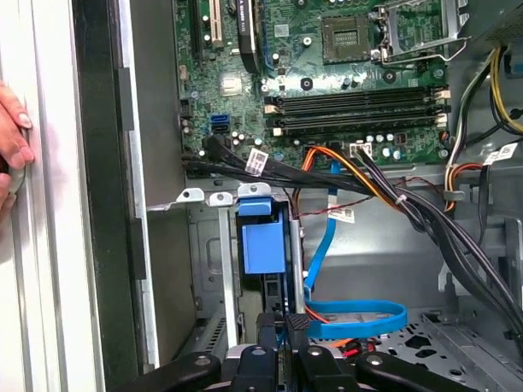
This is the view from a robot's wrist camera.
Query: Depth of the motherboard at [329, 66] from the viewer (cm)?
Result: Roughly 31 cm.
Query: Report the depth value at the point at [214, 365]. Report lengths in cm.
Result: 10 cm from the camera.
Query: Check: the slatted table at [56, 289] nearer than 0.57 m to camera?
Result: yes
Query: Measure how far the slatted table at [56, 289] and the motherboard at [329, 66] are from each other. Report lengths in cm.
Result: My estimate is 36 cm.
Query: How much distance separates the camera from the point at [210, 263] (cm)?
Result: Maybe 34 cm.
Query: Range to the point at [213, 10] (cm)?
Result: Close to 30 cm.
